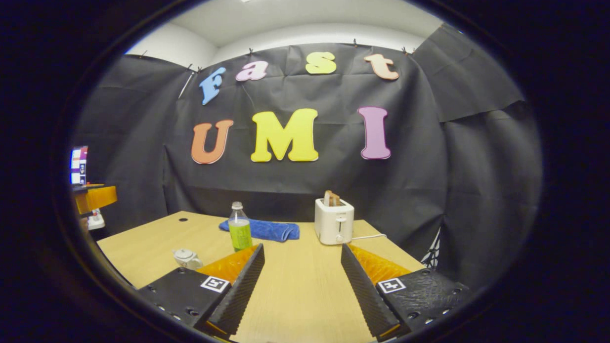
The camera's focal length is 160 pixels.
Which object has the greater depth, point column 270, row 226 or point column 279, row 272? Answer in JSON.
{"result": "point column 270, row 226"}
Which object has the greater depth, point column 273, row 262 or point column 323, row 127? Answer in JSON.
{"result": "point column 323, row 127"}
Which object has the greater depth, point column 229, row 244 or point column 378, row 68? Answer in JSON.
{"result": "point column 378, row 68"}
What's the distance to point column 420, row 176 from the camera position (centimetres)? Answer in JSON.
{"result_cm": 66.4}
Determine the distance from point column 378, row 68 to point column 279, row 272. Answer in centimetres. Answer in JSON.
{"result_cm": 127.8}
